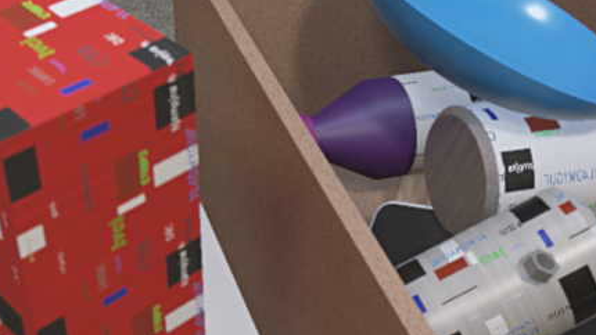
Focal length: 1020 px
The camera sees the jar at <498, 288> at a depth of 45.8cm.
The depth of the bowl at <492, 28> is 59.2cm.
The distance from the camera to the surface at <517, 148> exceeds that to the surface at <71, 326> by 26.1cm.
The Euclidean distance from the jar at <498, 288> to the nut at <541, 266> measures 2.3cm.
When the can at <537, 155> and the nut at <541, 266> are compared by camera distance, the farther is the can.
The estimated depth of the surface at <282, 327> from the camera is 51.6cm.
